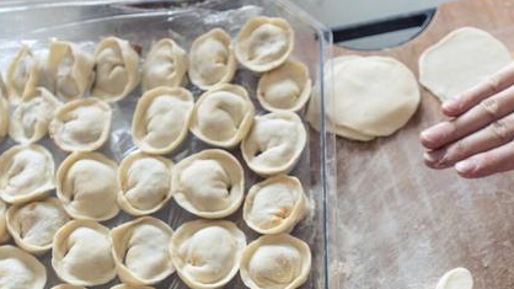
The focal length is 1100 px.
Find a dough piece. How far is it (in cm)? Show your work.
Pixel: (367, 97)
Endpoints: (308, 111), (418, 86)
Apparent span = √((418 − 308)² + (111 − 86)²) = 113 px
Actual span ≈ 7.8 cm
Distance from the camera = focal length × actual span ÷ apparent span = 1100 × 7.8 ÷ 113 = 75.9 cm
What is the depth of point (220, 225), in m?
0.699
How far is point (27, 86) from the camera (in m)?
0.734
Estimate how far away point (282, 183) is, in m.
0.710
